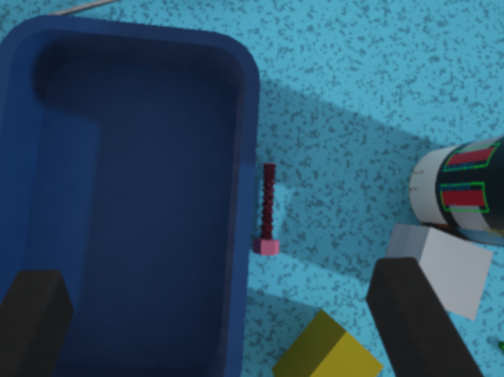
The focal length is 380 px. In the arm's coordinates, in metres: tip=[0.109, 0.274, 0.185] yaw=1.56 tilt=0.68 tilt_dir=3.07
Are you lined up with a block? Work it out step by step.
Block: at (325, 374)
Going straight down, the gripper lands at: (209, 239)
Gap right in the picture ≈ 0.050 m
Gap up in the picture ≈ -0.057 m
Picture right, in the arm's axes = (cos(yaw), sin(yaw)) = (cos(1.56), sin(1.56)) = (0.011, 1.000)
Picture up, in the arm's axes = (-sin(yaw), cos(yaw)) = (-1.000, 0.011)
Move = gap right * picture right + gap up * picture up = 0.050 * (0.011, 1.000) + (-0.057) * (-1.000, 0.011) = (0.058, 0.049) m
Target = tip + move = (0.109, 0.274) + (0.058, 0.049) = (0.167, 0.323) m
Distance to move = sqrt(0.058^2 + 0.049^2) = 0.076 m
Lined up (within 0.02 m)? 0.076 >= 0.02, so no
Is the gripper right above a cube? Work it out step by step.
Cube: at (445, 264)
Going straight down, the gripper lands at: (209, 239)
Gap right in the picture ≈ 0.113 m
Gap up in the picture ≈ -0.013 m
Picture right, in the arm's axes = (cos(yaw), sin(yaw)) = (cos(1.56), sin(1.56)) = (0.011, 1.000)
Picture up, in the arm's axes = (-sin(yaw), cos(yaw)) = (-1.000, 0.011)
Move = gap right * picture right + gap up * picture up = 0.113 * (0.011, 1.000) + (-0.013) * (-1.000, 0.011) = (0.014, 0.113) m
Target = tip + move = (0.109, 0.274) + (0.014, 0.113) = (0.123, 0.387) m
Distance to move = sqrt(0.014^2 + 0.113^2) = 0.114 m
Lined up (within 0.02 m)? 0.114 >= 0.02, so no
